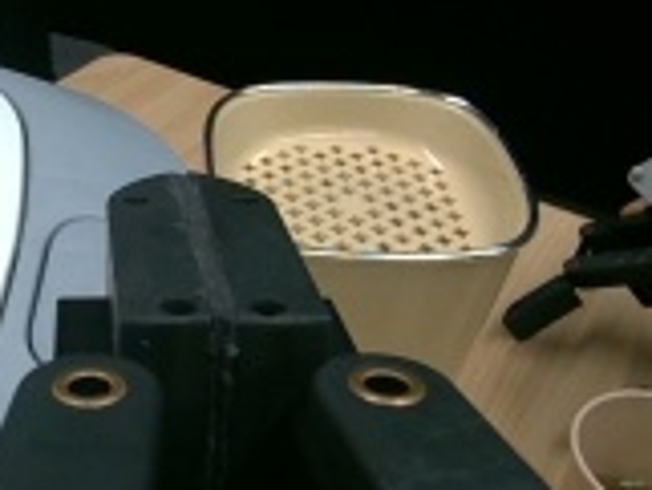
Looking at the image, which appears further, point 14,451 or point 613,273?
point 613,273

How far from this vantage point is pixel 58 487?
61mm

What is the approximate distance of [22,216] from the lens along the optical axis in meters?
0.15

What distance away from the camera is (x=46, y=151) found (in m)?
0.17

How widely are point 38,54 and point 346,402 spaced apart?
1.74 meters

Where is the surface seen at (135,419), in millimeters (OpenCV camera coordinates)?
(-16, 14, 70)

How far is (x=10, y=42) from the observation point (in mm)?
1634

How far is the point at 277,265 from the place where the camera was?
0.10 m

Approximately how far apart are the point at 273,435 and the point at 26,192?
90 mm

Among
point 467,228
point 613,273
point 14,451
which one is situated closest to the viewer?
point 14,451

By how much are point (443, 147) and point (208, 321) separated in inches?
15.34

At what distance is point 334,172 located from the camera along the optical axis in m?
0.45

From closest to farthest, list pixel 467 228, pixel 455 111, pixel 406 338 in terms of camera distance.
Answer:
pixel 406 338 → pixel 467 228 → pixel 455 111

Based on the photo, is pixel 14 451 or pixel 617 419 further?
pixel 617 419

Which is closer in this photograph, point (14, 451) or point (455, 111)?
point (14, 451)

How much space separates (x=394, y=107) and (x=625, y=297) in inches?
8.11

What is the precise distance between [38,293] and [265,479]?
0.06m

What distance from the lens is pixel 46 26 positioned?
1668 millimetres

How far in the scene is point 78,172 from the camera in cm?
16.7

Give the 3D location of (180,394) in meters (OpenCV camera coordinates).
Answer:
(-0.014, 0.015, 0.086)

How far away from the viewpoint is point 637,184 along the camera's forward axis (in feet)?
1.50

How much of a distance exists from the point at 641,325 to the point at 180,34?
1132mm

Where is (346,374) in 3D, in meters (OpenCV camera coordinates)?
(0.002, 0.012, 0.082)
